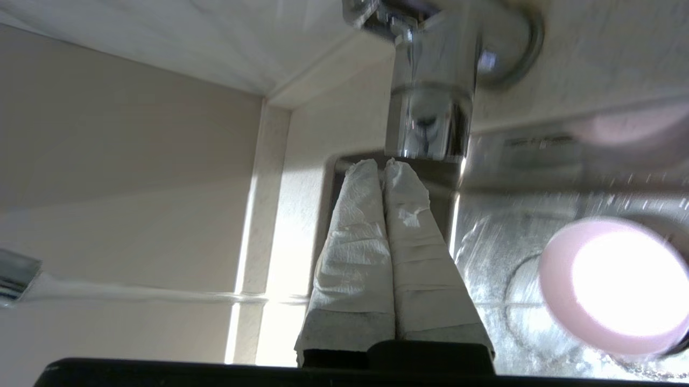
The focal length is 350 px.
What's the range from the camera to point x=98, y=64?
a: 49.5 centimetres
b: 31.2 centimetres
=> a
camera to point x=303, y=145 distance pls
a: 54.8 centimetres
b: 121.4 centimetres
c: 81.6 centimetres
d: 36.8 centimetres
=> a
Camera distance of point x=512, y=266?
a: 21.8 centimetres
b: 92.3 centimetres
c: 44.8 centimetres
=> c
